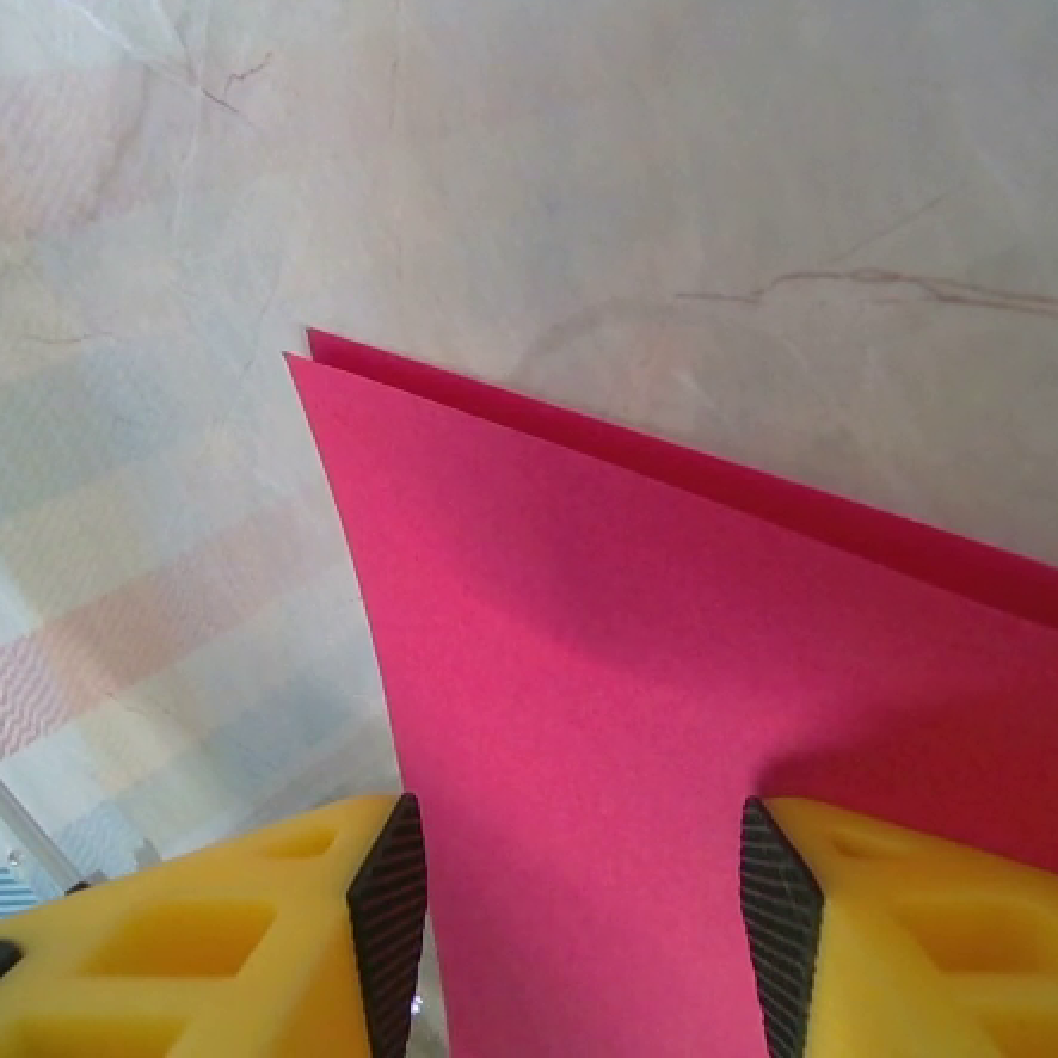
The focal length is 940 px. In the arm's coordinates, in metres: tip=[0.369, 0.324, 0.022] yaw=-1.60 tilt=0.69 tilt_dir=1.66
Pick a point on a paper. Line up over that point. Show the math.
Paper: pixel (634, 629)
Going straight down, the gripper lands at: (648, 778)
Gap right in the image: about -0.003 m
Gap up in the image: about 0.019 m
Image right, in the arm's axes = (cos(yaw), sin(yaw)) = (cos(-1.60), sin(-1.60)) = (-0.029, -1.000)
Image up, in the arm's axes = (-sin(yaw), cos(yaw)) = (1.000, -0.029)
Move = gap right * image right + gap up * image up = -0.003 * (-0.029, -1.000) + 0.019 * (1.000, -0.029) = (0.019, 0.002) m
Target = tip + move = (0.369, 0.324) + (0.019, 0.002) = (0.388, 0.326) m
Length of the move = sqrt(0.019^2 + 0.002^2) = 0.019 m
Lined up already (within 0.02 m)? 0.019 < 0.02, so yes
